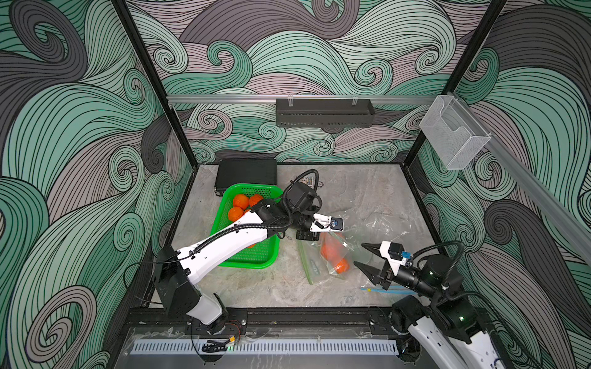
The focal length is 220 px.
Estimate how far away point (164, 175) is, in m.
1.00
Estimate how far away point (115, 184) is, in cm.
71.5
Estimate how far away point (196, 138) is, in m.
1.16
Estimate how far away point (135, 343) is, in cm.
71.3
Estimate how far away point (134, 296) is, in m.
0.80
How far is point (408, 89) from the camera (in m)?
0.96
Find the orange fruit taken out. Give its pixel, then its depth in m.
(241, 201), 0.979 m
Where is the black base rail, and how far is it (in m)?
(325, 321), 0.761 m
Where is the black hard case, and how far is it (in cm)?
(229, 172), 112.2 cm
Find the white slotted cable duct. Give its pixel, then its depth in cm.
(141, 348), 70.4 cm
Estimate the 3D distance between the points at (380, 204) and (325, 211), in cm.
27.0
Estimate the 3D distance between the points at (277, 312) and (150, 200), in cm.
65.1
